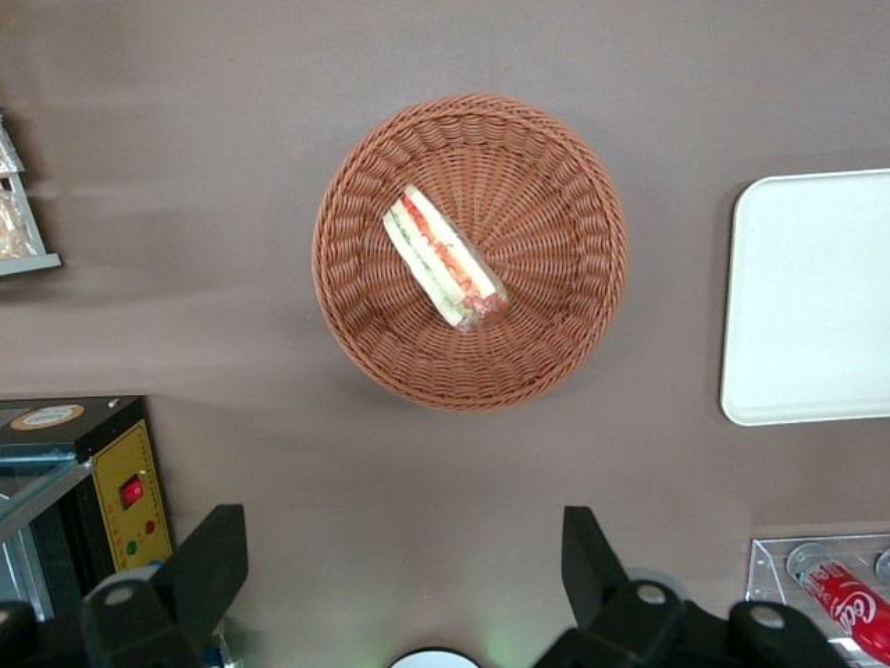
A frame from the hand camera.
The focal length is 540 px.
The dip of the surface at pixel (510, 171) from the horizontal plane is 6 degrees.
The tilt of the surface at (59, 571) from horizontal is 0 degrees.
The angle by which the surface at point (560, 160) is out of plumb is 25 degrees.
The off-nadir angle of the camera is 15 degrees.
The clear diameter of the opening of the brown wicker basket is 27.2 cm.
